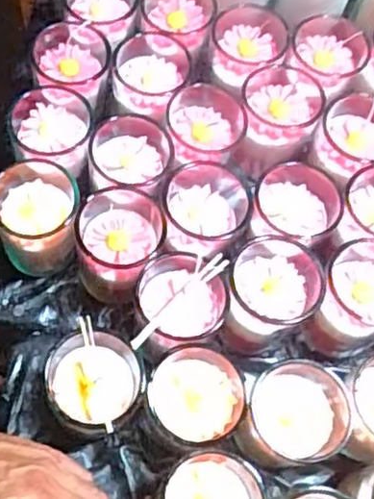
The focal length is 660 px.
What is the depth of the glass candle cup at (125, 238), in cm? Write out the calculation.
Edge pixels: (118, 187), (118, 304)
True size ≈ 10.1 cm
Apparent size = 304 - 187 = 117 px
Distance from the camera = focal length · true size / apparent size = 660 · 10.1 / 117 = 57.0 cm
